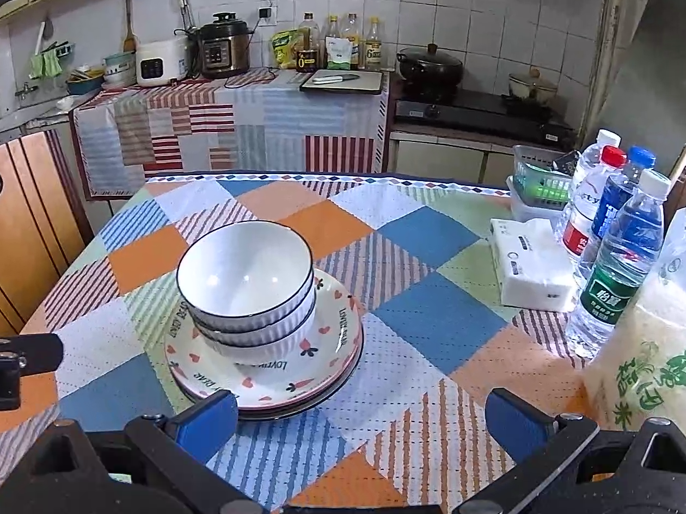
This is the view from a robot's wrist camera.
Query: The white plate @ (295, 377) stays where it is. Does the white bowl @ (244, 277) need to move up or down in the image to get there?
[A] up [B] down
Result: B
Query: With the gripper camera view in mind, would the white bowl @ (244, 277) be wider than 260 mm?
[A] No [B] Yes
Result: A
